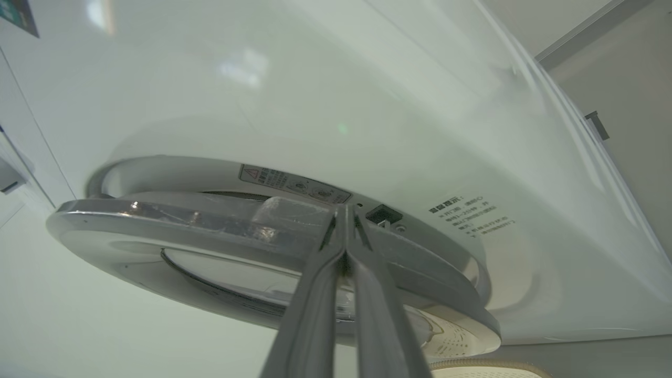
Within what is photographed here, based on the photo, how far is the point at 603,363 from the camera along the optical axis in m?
0.348
